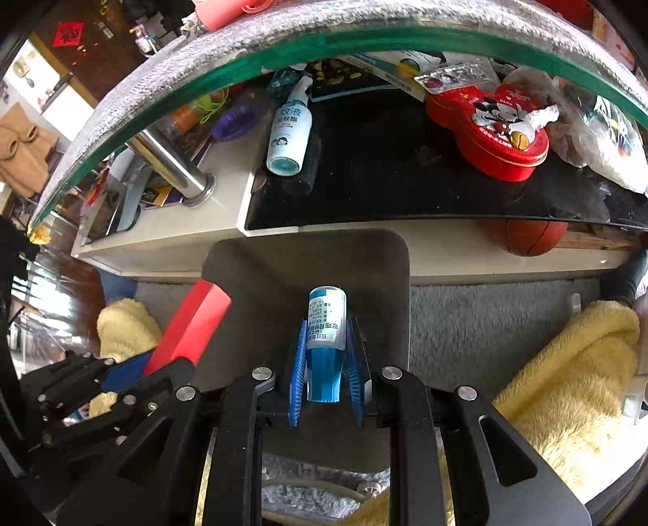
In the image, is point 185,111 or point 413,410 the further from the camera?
point 185,111

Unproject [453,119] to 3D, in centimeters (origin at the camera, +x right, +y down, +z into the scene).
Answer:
(14.2, -16.0, 21.1)

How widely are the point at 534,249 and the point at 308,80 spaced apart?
0.38 m

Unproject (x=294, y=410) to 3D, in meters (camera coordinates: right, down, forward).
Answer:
(-0.009, 0.045, 0.068)

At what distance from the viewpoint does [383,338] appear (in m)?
0.17

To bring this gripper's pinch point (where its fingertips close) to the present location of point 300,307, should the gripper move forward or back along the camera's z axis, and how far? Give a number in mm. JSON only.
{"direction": "forward", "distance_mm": 64}

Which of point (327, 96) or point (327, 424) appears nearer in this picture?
point (327, 424)

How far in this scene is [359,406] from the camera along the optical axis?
0.07 meters

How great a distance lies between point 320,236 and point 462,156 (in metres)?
0.18

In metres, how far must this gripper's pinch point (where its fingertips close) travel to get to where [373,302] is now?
0.06

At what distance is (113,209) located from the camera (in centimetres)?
33.1

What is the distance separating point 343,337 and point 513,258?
34.5 cm

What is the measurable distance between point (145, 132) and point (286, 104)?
0.17 m

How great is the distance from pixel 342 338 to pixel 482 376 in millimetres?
358

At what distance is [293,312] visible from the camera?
193mm

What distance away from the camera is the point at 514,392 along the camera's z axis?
0.21m

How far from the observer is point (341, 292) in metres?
0.13

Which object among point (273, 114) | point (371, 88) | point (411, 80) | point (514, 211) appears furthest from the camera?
point (273, 114)

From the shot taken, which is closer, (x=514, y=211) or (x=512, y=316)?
(x=514, y=211)

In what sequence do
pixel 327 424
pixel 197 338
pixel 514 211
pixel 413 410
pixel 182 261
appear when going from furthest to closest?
pixel 182 261 → pixel 514 211 → pixel 327 424 → pixel 197 338 → pixel 413 410

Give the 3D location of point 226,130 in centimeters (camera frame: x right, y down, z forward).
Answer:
(-14.5, -20.2, 31.1)

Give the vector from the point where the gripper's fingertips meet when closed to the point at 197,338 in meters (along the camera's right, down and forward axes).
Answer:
(-0.079, 0.008, 0.006)

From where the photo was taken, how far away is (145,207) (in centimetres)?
30.5

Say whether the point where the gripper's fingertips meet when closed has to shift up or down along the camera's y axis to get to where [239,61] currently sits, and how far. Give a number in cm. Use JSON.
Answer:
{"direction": "up", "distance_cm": 11.9}

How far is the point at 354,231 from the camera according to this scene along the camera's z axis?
0.20 metres

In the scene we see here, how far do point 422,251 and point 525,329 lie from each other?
247mm

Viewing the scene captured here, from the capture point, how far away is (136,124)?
94 mm
